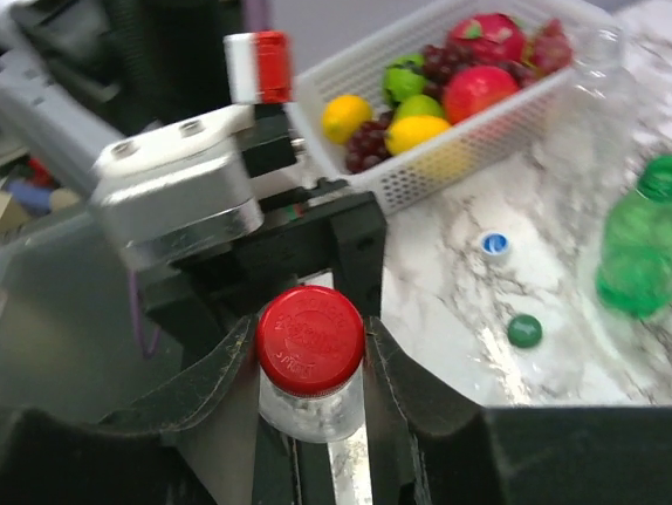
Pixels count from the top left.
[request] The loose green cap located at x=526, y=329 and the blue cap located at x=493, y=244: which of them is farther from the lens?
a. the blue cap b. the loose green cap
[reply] a
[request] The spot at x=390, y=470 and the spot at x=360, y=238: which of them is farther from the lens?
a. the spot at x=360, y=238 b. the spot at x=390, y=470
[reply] a
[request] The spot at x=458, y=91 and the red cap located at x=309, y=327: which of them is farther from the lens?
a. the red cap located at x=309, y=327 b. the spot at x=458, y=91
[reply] b
